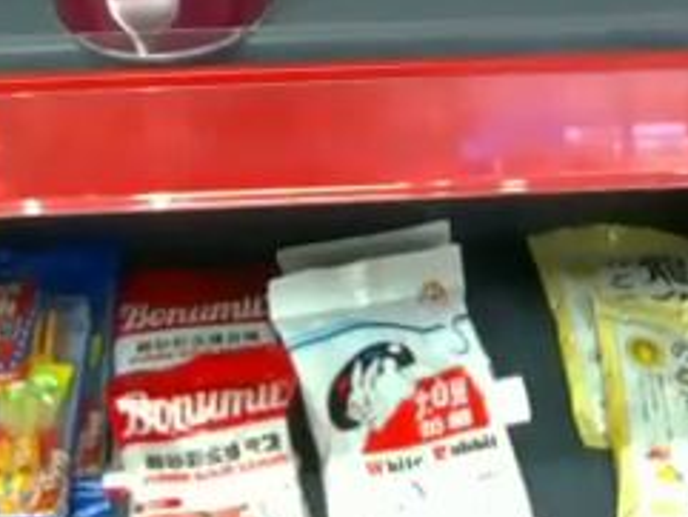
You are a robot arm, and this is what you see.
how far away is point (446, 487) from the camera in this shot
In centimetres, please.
61.1 centimetres.
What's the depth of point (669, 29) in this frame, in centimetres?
28.0 centimetres.
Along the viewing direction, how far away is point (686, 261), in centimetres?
76.3 centimetres.
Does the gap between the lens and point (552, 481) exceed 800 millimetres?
No.
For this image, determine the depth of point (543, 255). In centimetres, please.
75.8 centimetres.
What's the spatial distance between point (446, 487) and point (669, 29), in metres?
0.394 metres.
